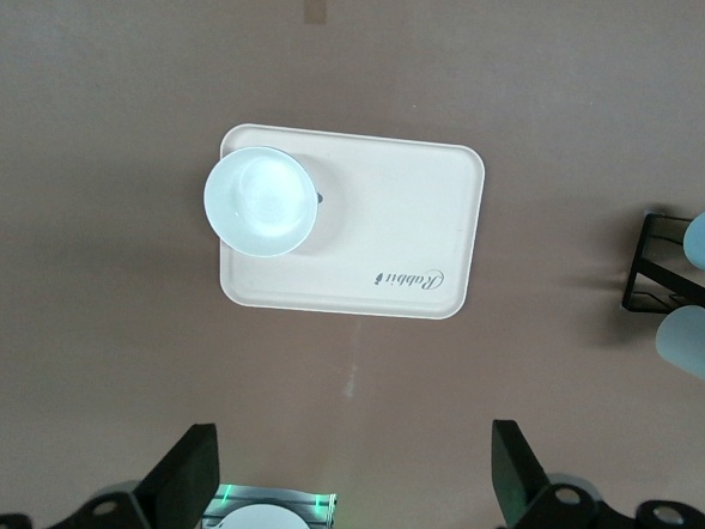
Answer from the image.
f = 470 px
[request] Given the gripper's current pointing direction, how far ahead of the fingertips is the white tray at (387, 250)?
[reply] 16.5 inches.
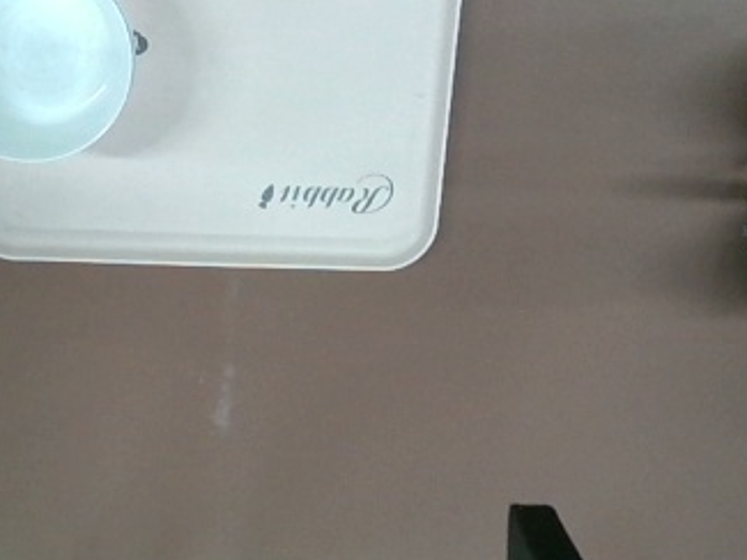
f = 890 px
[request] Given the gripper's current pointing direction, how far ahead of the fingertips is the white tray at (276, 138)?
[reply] 16.1 inches.
